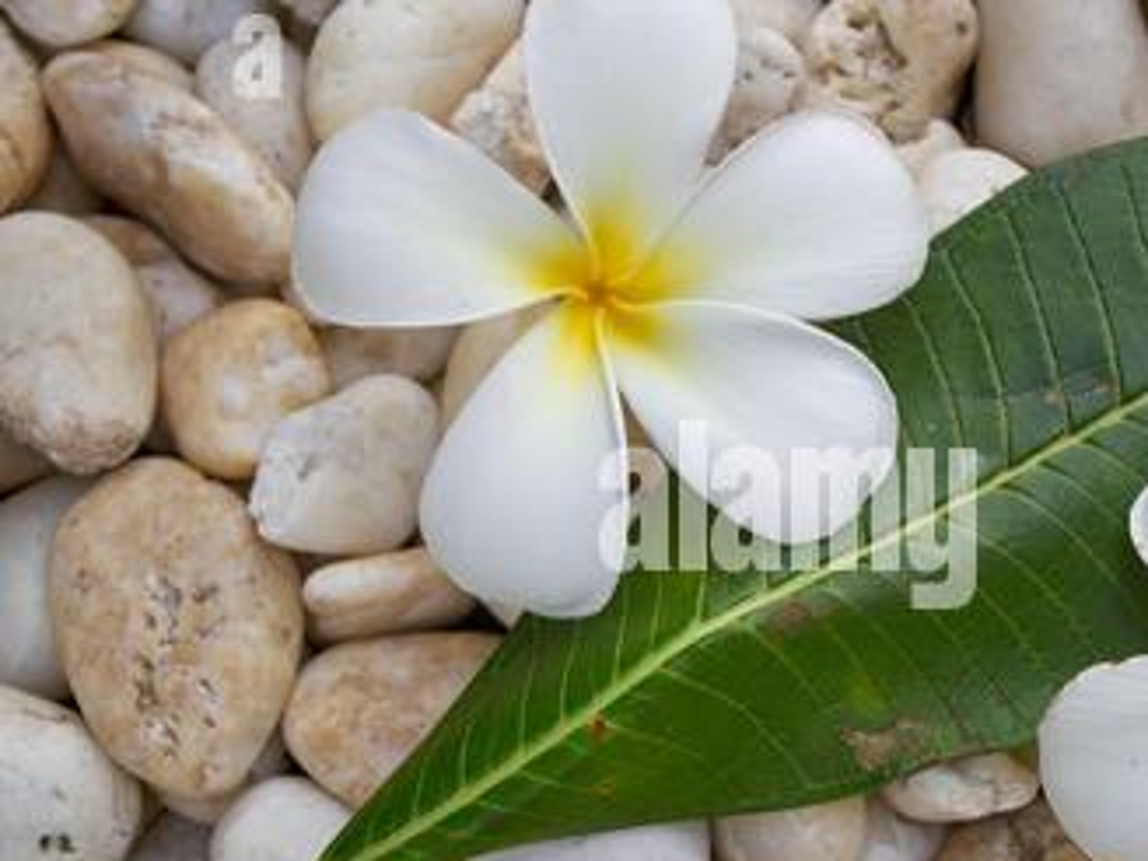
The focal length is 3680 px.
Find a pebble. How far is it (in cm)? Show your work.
Location: (176, 628)
Endpoints: (138, 463), (215, 796)
Size in pixels = √((215 - 138)² + (796 - 463)²) = 342 px
True size ≈ 4.8 cm
Distance from the camera = focal length · true size / size in pixels = 3680 · 4.8 / 342 = 51.6 cm
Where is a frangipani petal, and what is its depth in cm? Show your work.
Location: (537, 481)
Endpoints: (516, 610), (561, 309)
Size in pixels = √((561 - 516)² + (610 - 309)²) = 304 px
True size ≈ 4.1 cm
Distance from the camera = focal length · true size / size in pixels = 3680 · 4.1 / 304 = 49.6 cm
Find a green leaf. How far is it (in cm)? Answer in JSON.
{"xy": [1051, 502], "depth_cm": 51.3}
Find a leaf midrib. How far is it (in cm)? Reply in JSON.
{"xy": [827, 572], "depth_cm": 50.7}
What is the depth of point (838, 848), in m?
0.514
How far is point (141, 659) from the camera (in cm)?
52.0
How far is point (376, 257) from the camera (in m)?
0.491
